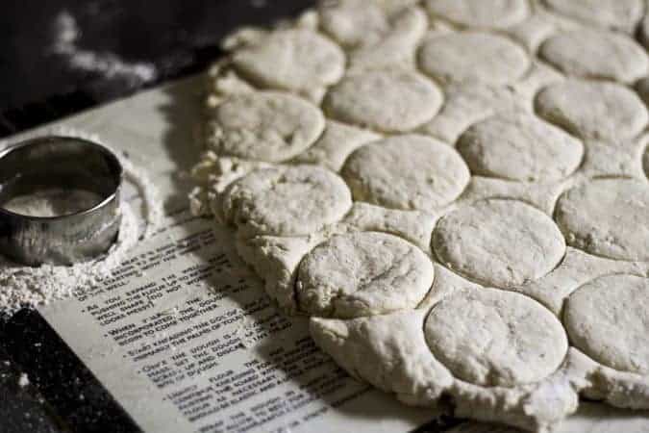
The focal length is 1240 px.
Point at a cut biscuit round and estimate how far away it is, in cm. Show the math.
Pixel: (495, 338)
Endpoints: (424, 326), (566, 349)
Span in pixels = √((566 − 424)² + (349 − 326)²) = 144 px
Physical span ≈ 6.2 cm
Depth = focal length × physical span / span in pixels = 1240 × 6.2 / 144 = 53.4 cm
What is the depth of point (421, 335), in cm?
53.5
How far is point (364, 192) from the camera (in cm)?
59.3
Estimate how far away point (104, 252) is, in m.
0.59
